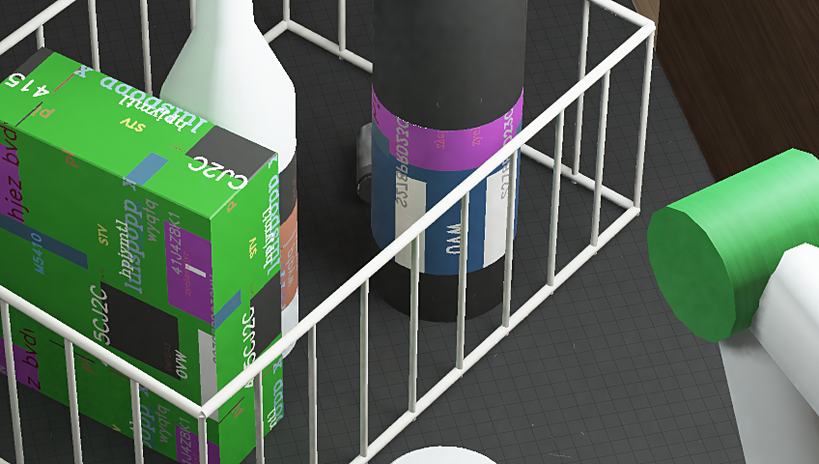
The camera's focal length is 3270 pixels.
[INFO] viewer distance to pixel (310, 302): 1.98 m.
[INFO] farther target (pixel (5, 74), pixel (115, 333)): Pixel (5, 74).
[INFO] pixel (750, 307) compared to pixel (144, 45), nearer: Pixel (750, 307).
